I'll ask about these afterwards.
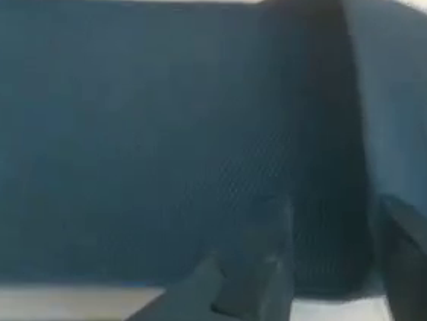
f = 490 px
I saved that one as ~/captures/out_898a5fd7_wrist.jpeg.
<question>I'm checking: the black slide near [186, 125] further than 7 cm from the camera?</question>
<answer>Yes.</answer>
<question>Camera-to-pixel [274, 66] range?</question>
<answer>About 14.5 cm.</answer>
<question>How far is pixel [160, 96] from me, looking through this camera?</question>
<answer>About 14.4 cm.</answer>
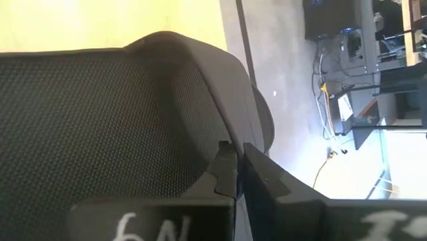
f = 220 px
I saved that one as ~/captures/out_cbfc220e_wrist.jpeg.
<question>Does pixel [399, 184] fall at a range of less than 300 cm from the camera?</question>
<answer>No.</answer>
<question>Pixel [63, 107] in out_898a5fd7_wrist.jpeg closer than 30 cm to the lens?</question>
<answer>Yes.</answer>
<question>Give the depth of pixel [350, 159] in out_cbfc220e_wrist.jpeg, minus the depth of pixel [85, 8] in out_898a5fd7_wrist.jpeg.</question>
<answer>309.2 cm.</answer>
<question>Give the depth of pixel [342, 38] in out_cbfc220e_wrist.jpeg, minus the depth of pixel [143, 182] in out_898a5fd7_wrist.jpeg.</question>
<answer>251.3 cm.</answer>
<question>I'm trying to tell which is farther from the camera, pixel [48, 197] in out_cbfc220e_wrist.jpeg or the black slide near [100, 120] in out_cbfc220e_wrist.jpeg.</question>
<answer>The black slide near [100, 120] in out_cbfc220e_wrist.jpeg.</answer>
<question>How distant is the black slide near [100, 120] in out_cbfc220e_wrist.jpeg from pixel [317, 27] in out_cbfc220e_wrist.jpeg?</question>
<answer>About 285.3 cm.</answer>
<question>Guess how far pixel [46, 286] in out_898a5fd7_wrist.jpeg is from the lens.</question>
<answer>About 13.7 cm.</answer>
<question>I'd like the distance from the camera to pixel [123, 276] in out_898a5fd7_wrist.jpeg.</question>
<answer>About 13.7 cm.</answer>
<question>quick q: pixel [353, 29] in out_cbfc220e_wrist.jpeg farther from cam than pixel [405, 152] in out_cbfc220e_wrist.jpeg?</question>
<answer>No.</answer>
